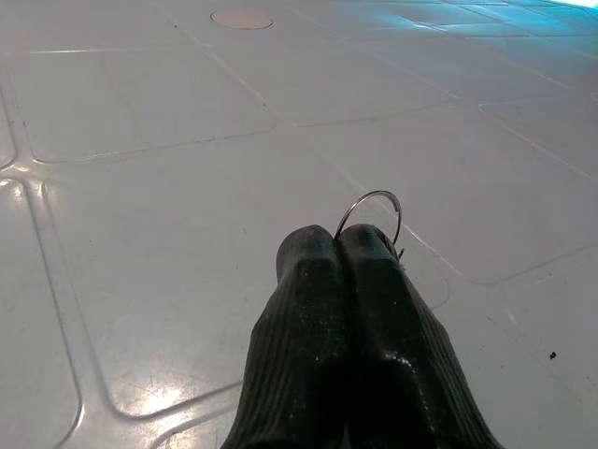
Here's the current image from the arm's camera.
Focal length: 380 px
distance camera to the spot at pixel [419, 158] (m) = 0.19
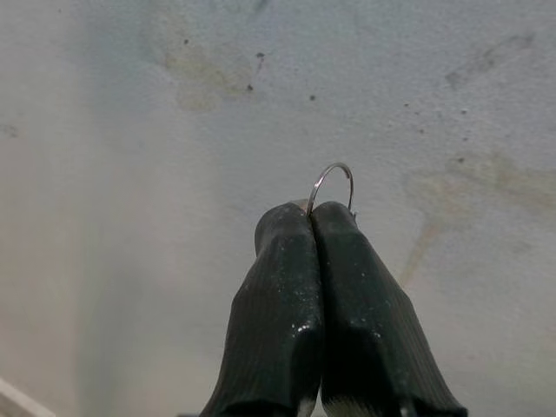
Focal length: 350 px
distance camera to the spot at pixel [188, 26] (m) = 0.31
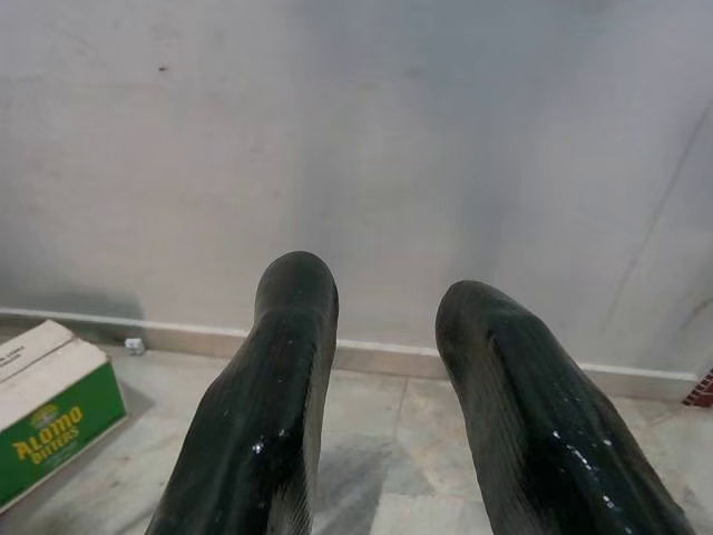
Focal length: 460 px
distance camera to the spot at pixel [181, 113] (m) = 0.80
